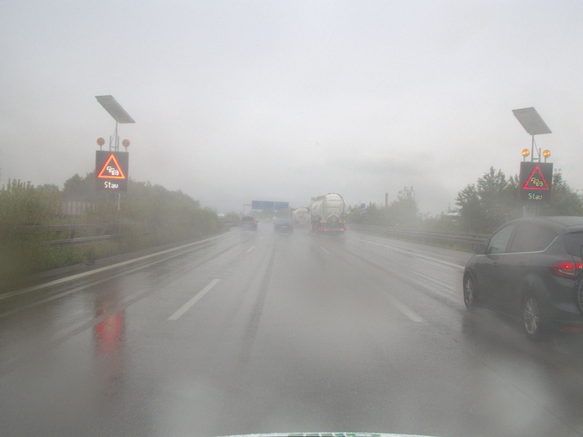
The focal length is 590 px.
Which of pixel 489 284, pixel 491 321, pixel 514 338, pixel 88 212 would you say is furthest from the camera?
pixel 88 212

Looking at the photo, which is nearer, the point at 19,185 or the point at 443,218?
the point at 19,185

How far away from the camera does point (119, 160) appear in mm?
26652

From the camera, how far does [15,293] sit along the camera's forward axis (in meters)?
11.8

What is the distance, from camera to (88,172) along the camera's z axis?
2650cm

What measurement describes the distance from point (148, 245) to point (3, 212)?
1358 cm

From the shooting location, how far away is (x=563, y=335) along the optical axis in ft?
21.5

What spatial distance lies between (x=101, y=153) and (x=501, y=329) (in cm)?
2225

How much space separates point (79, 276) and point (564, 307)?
39.4 ft

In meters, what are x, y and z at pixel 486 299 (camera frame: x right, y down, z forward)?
(3.04, 1.21, 9.09)

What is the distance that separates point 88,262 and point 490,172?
114 ft

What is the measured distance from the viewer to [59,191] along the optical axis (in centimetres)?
2341

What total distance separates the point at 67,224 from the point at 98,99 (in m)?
8.36

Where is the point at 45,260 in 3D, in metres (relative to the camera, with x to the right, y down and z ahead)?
(-6.43, 1.06, 15.54)

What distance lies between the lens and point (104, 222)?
21.8 meters

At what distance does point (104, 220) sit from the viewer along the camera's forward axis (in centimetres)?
2267

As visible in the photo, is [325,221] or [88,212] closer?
[88,212]

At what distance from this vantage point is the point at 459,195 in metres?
45.9

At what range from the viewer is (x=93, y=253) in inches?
768

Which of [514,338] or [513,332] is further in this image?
[513,332]

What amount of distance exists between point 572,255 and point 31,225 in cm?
1432

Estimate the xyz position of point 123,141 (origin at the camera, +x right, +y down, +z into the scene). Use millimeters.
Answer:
(-7588, -3302, 26722)

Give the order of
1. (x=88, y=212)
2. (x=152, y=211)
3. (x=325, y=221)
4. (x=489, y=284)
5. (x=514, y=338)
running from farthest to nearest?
1. (x=325, y=221)
2. (x=152, y=211)
3. (x=88, y=212)
4. (x=489, y=284)
5. (x=514, y=338)
